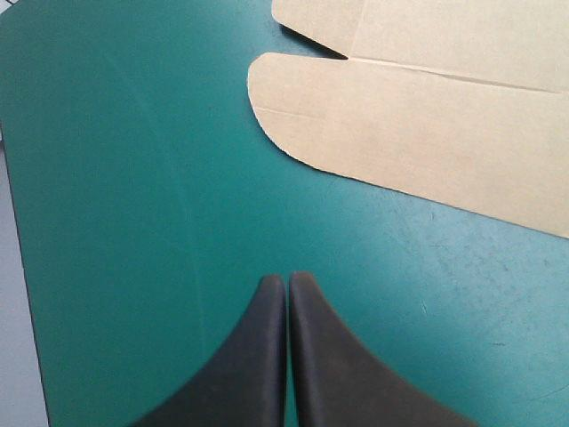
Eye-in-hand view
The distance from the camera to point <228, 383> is 0.07 m.
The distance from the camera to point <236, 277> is 0.38 m.
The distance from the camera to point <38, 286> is 0.46 m.
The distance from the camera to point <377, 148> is 0.37 m.
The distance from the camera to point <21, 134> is 0.53 m.
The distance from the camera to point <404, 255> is 0.34 m.
